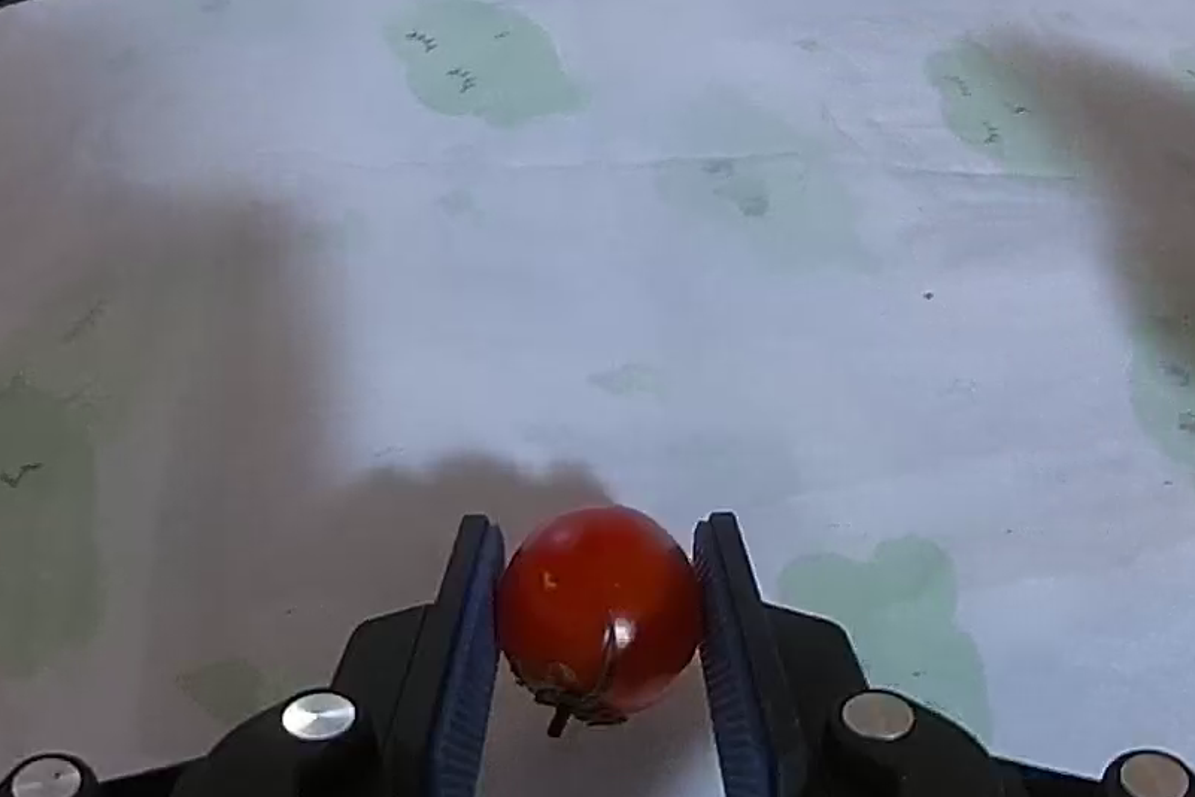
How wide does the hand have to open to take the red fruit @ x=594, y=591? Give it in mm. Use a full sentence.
The real-world width of the red fruit @ x=594, y=591 is close to 25 millimetres.

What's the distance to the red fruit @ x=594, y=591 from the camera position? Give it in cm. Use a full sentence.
The red fruit @ x=594, y=591 appears at a camera distance of 10.3 centimetres.

